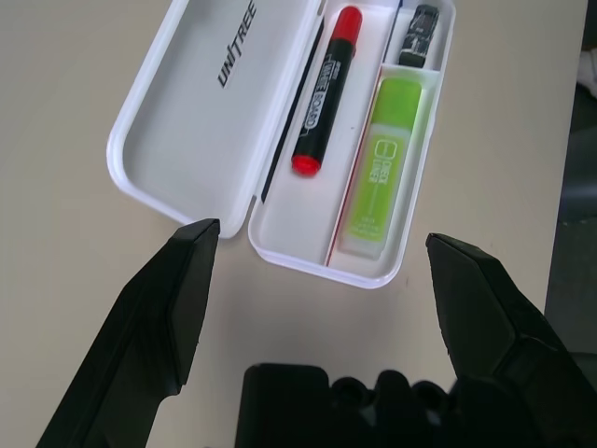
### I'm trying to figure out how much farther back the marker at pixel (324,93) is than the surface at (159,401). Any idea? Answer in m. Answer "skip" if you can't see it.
0.143 m

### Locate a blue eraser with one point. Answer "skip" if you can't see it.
skip

